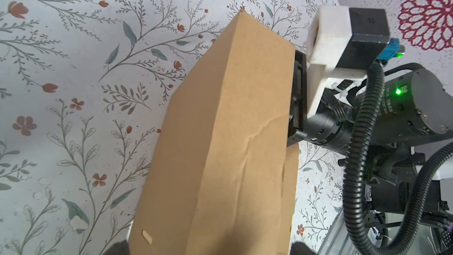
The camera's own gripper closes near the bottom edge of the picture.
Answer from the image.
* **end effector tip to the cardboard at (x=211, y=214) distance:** 2 centimeters
